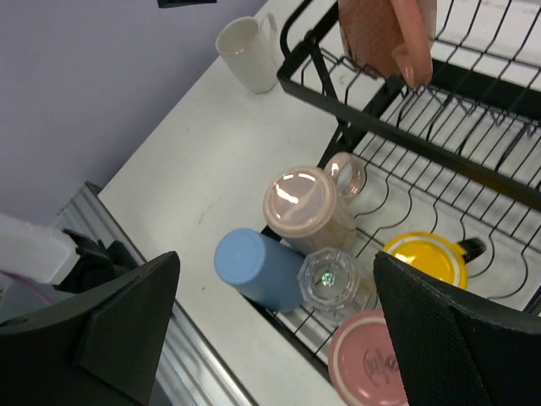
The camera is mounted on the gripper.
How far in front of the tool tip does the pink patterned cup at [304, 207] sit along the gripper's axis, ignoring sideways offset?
About 141 mm.
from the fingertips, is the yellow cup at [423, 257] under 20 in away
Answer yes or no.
yes
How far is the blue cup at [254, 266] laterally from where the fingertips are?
From here, 22 mm left.
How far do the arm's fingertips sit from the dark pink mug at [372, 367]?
Looks like 185 mm.
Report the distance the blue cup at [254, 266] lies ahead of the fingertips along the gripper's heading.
84 mm ahead.
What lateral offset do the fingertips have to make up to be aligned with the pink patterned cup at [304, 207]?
I'd say 30 mm right.
